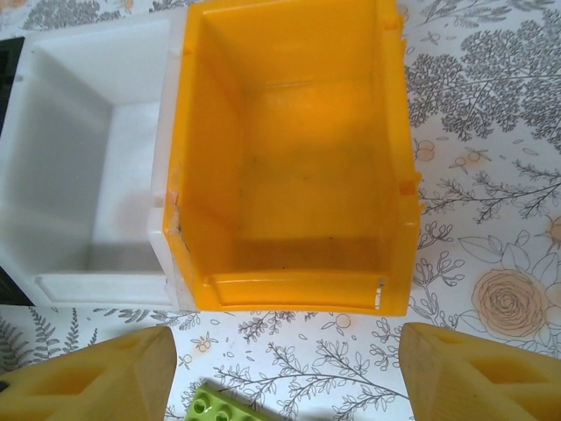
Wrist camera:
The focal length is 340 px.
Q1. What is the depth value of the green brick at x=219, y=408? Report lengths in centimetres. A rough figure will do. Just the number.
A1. 21

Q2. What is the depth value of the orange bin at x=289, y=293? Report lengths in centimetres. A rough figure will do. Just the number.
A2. 19

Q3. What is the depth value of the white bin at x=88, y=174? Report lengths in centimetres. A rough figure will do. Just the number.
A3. 26

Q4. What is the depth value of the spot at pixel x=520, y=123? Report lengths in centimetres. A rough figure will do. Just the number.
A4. 22

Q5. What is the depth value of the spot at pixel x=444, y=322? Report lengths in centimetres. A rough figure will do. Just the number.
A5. 20

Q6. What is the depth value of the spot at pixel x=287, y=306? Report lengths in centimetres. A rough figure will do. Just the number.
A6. 19

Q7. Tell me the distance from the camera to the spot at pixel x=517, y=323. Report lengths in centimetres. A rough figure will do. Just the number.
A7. 20

